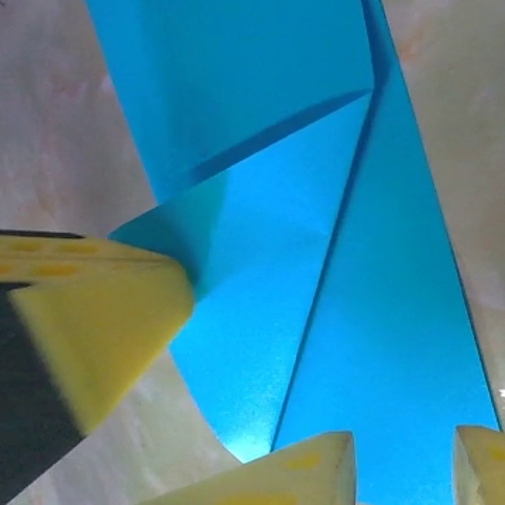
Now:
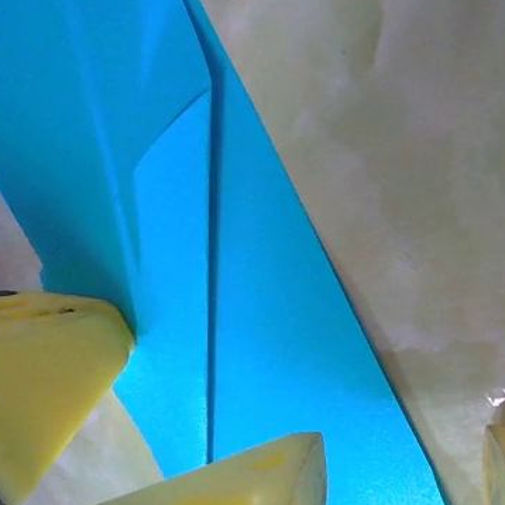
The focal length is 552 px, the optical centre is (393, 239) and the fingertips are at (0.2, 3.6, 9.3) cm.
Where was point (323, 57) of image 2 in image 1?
out of view
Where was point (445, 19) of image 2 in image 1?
out of view
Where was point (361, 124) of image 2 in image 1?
out of view
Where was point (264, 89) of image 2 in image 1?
[450, 63]
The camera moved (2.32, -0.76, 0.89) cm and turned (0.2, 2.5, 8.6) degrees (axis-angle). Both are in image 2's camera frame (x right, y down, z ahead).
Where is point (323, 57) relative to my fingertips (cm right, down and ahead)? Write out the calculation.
Same point in image 1: out of view, so can't triangulate
Depth ≈ 8.5 cm
Right of the camera = (x − centre x) × depth / focal length = (323 − 393) × 8.5 / 552 = -1.1 cm
Down from the camera = (y − centre y) × depth / focal length = (57 − 239) × 8.5 / 552 = -2.8 cm
Offset = (right, down, depth) − fingertips = (-1.1, -2.8, 8.5) − (0.2, 3.6, 9.3) = (-1.3, -6.4, -0.8) cm
If I closed now, would that point be between the fingertips? no
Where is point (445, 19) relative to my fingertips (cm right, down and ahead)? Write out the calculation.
Same point in image 1: out of view, so can't triangulate
Depth ≈ 7.3 cm
Right of the camera = (x − centre x) × depth / focal length = (445 − 393) × 7.3 / 552 = 0.7 cm
Down from the camera = (y − centre y) × depth / focal length = (19 − 239) × 7.3 / 552 = -2.9 cm
Offset = (right, down, depth) − fingertips = (0.7, -2.9, 7.3) − (0.2, 3.6, 9.3) = (0.5, -6.5, -2.0) cm
If I closed now, would that point be between the fingertips? no
